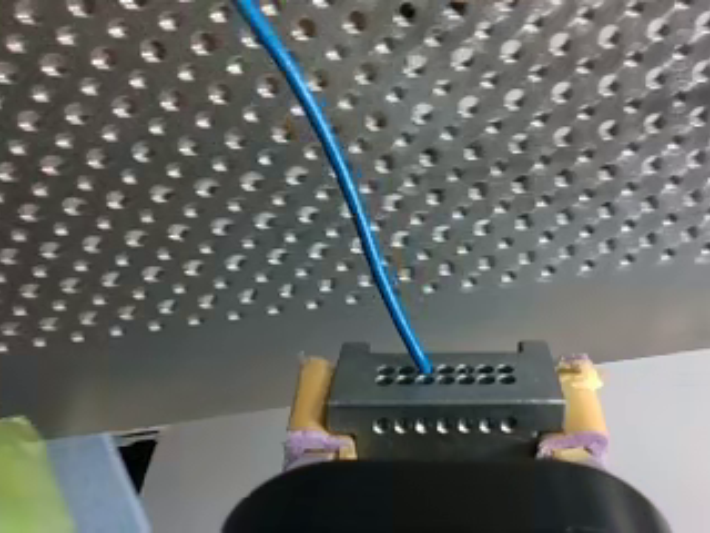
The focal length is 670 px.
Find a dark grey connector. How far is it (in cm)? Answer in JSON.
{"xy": [444, 414], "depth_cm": 11.2}
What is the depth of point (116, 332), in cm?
33.7
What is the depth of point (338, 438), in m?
0.113
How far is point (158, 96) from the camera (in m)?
0.269
